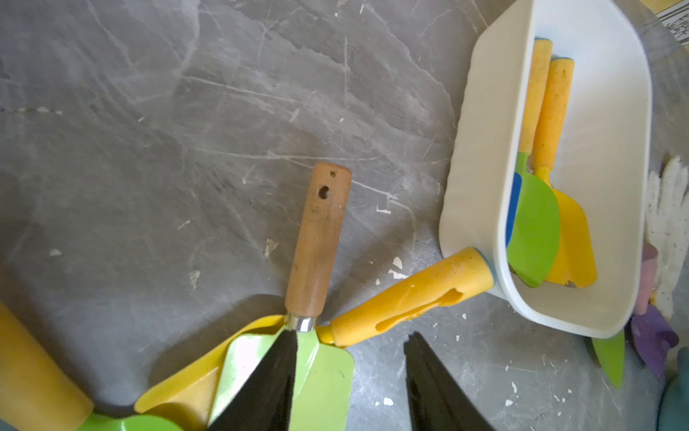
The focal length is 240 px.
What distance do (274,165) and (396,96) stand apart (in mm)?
111

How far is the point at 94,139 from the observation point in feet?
0.406

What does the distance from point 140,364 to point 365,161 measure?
175 millimetres

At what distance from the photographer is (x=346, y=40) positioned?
0.179 meters

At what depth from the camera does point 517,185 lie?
0.205 m

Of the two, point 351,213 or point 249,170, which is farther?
point 351,213

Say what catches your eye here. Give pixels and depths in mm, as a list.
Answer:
- wooden handle (318,239): 129 mm
- white storage box (481,157): 168 mm
- yellow shovel (411,294): 140 mm

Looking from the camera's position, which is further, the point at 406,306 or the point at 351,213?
the point at 351,213

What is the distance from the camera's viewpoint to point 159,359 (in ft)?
0.428

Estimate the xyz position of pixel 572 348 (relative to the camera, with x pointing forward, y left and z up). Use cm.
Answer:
(26.5, -25.2, -14.5)

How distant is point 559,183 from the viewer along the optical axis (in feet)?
0.820

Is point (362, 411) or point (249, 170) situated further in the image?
point (362, 411)

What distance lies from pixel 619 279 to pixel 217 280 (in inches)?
11.88

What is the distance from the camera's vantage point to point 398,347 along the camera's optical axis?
0.605 feet

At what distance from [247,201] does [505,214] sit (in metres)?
0.153

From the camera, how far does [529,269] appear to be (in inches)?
7.55

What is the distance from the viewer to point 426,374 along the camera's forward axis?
72 millimetres

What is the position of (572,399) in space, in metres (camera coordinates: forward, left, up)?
(0.261, -0.248, -0.195)
